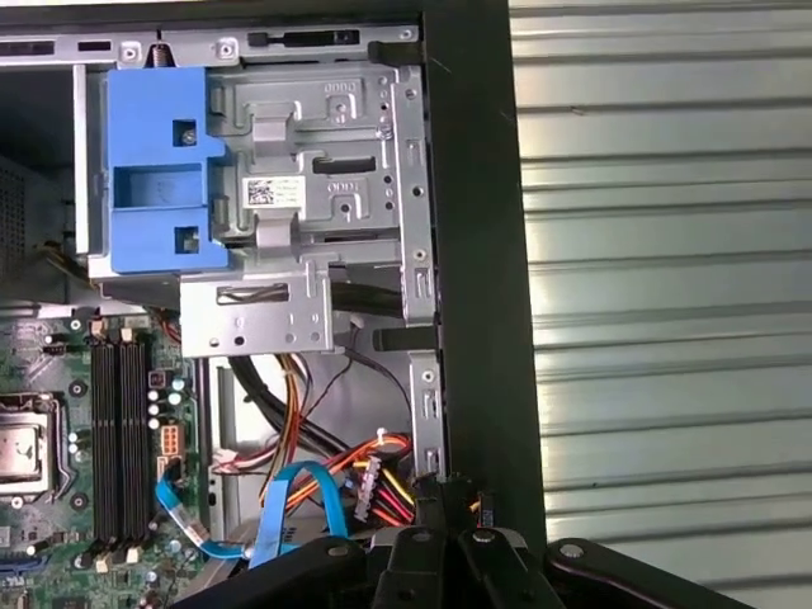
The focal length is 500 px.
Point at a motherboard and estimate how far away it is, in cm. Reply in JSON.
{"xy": [99, 402], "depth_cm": 33.3}
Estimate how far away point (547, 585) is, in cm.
9.0
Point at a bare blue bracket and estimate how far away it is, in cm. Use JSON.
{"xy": [161, 152], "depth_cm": 19.6}
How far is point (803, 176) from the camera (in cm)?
38.6
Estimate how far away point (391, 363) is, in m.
0.352
